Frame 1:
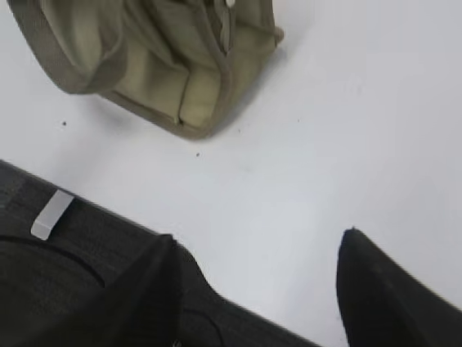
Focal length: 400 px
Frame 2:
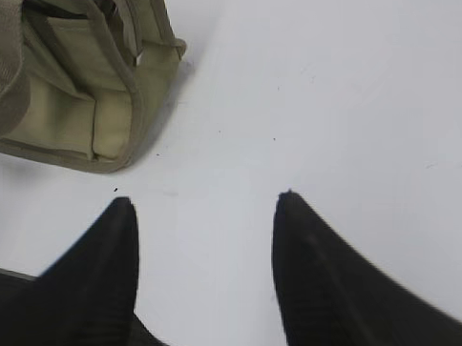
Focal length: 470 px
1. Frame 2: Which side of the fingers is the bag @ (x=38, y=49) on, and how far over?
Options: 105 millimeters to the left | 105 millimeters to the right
105 millimeters to the left
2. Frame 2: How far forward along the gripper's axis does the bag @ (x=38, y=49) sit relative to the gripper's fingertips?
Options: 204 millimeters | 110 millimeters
204 millimeters
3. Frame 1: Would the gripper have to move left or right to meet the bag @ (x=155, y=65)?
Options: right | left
left
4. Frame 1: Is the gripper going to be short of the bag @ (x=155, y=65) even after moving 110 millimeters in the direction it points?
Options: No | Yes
Yes
